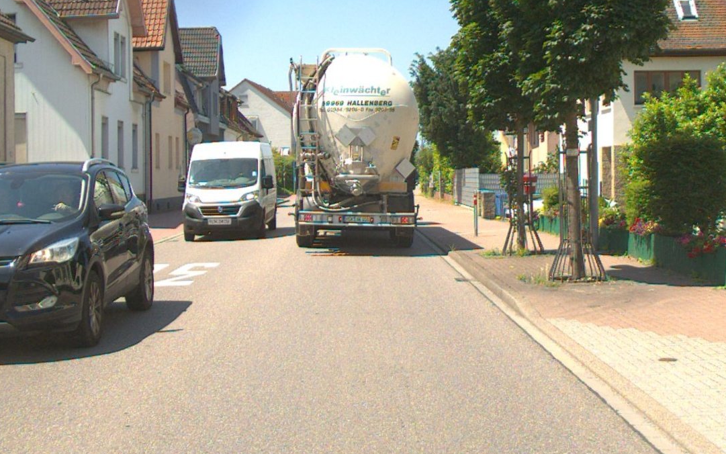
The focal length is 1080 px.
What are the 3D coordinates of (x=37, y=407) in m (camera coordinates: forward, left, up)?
(7.25, 2.15, -1.14)

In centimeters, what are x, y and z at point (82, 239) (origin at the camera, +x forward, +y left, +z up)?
(1004, 258, -10)

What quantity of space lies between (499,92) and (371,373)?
11.0 m

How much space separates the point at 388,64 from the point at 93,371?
13049 millimetres

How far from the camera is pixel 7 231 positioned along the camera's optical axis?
33.0ft

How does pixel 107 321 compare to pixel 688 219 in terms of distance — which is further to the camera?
pixel 688 219

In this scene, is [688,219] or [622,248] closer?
[688,219]

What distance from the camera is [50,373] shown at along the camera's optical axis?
8606 mm

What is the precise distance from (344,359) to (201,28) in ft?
177

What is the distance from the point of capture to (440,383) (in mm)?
7983

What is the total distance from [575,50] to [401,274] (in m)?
5.13

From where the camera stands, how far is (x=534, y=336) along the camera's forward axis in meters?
10.5

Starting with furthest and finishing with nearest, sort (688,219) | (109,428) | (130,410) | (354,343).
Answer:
1. (688,219)
2. (354,343)
3. (130,410)
4. (109,428)

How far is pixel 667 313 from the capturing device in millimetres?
11403

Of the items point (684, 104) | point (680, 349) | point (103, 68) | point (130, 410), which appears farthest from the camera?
point (684, 104)

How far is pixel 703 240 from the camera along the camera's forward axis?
47.7ft

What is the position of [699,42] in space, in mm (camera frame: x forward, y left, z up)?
(41926, -13162, 6853)

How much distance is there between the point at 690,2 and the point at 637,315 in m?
35.2

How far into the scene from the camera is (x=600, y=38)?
1312 centimetres

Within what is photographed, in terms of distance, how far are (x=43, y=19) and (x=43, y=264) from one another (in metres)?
24.8

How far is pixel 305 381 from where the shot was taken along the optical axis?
8.09 m

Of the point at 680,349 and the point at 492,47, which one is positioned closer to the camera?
the point at 680,349

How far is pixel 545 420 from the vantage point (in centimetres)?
687
